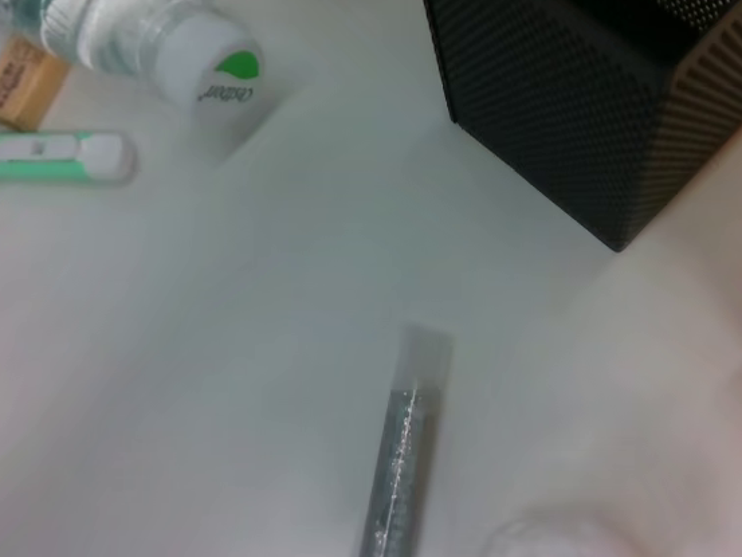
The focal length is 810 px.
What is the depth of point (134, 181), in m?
0.28
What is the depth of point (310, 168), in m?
0.27
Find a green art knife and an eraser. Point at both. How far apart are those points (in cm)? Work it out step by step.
Green art knife: pixel (42, 155), depth ~ 28.6 cm
Eraser: pixel (10, 79), depth ~ 29.8 cm
Difference in the image plane ~ 3.3 cm
Depth difference = 29.8 - 28.6 = 1.2 cm
Distance = sqrt(difference in the image plane**2 + depth difference**2) = sqrt(3.3**2 + 1.2**2) = 3.5 cm
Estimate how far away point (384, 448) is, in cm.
23.7
